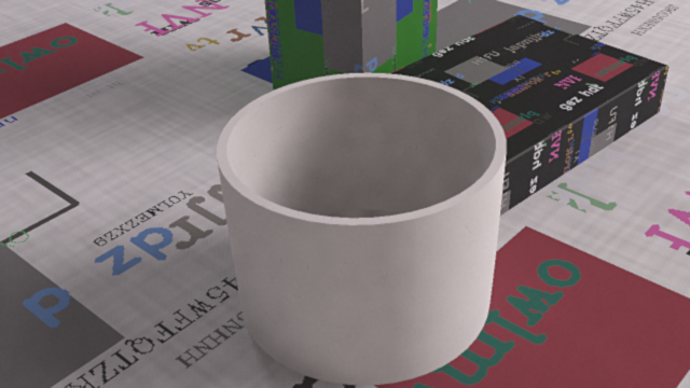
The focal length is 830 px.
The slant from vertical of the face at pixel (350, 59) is 0°.
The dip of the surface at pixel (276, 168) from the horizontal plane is 89°.
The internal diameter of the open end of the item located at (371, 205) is 10 centimetres.
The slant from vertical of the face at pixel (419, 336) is 1°.
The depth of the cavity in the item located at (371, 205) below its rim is 7 centimetres.
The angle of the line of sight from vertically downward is 55°.
